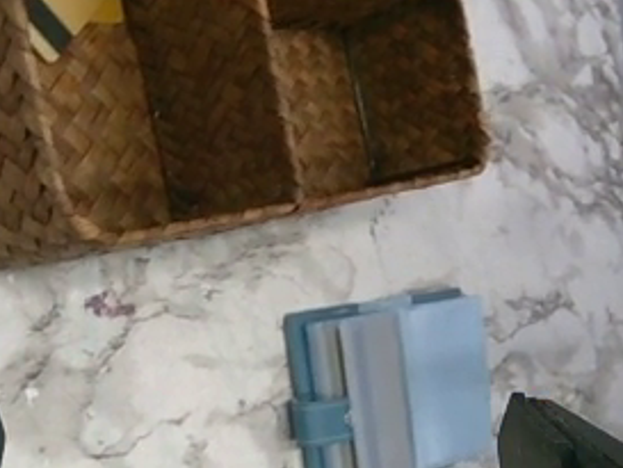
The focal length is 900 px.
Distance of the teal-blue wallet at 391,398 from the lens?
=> About 18.7 inches.
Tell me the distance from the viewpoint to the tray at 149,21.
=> About 15.3 inches.
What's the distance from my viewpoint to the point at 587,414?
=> About 27.0 inches.
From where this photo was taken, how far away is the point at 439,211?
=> About 22.3 inches.
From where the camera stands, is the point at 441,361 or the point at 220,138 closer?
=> The point at 220,138.
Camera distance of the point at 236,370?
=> About 16.4 inches.
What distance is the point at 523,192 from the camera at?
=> About 25.8 inches.
